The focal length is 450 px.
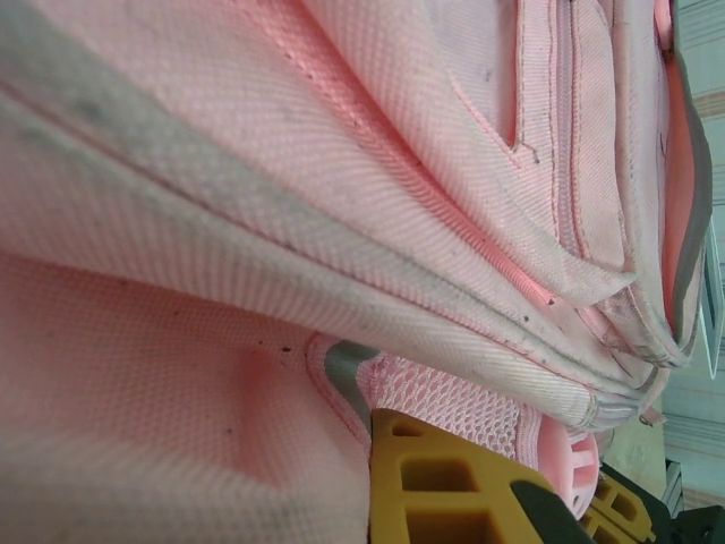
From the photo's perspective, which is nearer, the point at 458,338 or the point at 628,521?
the point at 458,338

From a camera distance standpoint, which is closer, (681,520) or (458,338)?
(458,338)

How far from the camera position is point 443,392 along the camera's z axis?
4.35 inches

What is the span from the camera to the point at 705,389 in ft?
1.842

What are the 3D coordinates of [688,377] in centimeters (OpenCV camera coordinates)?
(42.8, 13.7, 57.1)

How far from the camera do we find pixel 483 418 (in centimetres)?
11.5

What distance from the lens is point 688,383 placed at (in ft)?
1.878

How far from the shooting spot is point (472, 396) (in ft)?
0.375

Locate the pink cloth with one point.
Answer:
(227, 374)

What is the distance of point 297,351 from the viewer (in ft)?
0.243

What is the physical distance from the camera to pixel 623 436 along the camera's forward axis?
0.448 metres

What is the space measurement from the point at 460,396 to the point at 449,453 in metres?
0.042

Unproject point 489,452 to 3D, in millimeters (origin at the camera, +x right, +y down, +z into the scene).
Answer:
(21, 29, 72)

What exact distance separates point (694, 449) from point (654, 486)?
0.113 m

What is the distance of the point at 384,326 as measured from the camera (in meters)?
0.076

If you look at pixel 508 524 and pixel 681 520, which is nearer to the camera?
pixel 508 524

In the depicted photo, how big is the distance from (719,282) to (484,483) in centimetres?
62.2

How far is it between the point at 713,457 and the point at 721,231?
296 millimetres
